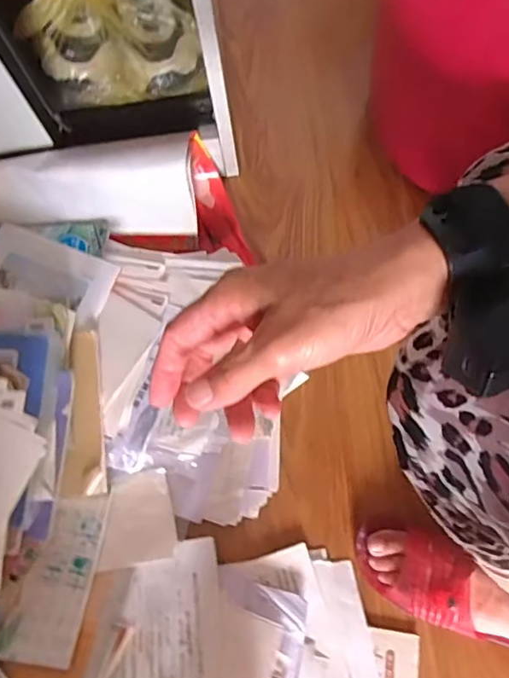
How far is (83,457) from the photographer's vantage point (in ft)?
2.099

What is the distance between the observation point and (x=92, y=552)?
2.020 feet

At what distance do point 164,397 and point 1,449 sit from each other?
0.340 meters

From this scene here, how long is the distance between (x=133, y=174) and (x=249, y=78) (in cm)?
29.5

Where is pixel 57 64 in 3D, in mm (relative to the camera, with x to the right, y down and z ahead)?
(-252, -352, 673)

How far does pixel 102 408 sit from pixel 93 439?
37mm

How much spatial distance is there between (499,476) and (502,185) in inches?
5.89

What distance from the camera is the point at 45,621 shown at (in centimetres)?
58.6

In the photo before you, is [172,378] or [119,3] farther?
[119,3]

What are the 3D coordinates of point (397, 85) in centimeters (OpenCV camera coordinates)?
(16.7, -29.7, 61.9)

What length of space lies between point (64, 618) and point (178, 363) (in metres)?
0.427

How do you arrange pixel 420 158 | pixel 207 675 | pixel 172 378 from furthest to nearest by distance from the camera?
pixel 420 158 > pixel 207 675 > pixel 172 378

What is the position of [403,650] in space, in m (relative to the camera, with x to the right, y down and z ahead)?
(0.155, 0.322, 0.593)

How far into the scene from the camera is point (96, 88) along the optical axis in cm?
69.0

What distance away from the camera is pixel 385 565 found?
1.981 feet

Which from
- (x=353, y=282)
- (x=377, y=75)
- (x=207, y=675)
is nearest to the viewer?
(x=353, y=282)

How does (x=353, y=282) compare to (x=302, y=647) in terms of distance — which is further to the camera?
(x=302, y=647)

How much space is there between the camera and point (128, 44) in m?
0.669

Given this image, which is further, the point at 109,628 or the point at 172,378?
the point at 109,628

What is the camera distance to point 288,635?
0.595m

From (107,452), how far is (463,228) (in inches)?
20.20

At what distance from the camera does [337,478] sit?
0.654 m

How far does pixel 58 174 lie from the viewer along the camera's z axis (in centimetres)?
67.0
